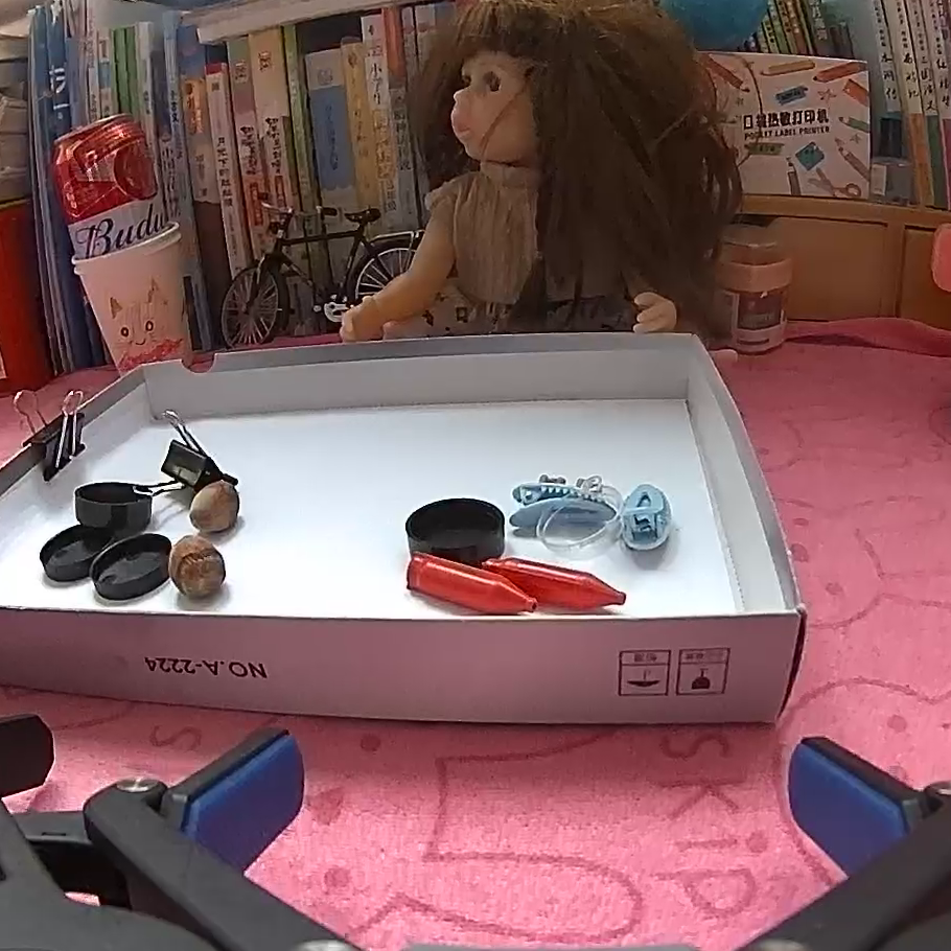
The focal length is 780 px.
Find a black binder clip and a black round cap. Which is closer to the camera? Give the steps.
Black binder clip: at (187, 462), depth ≈ 29.7 cm
Black round cap: at (455, 529), depth ≈ 26.6 cm
Depths: 26.6 < 29.7
Answer: black round cap
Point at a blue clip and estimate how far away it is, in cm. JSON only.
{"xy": [646, 519], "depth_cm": 25.6}
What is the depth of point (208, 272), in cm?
50.8
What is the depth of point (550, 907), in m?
0.15
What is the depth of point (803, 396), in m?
0.39
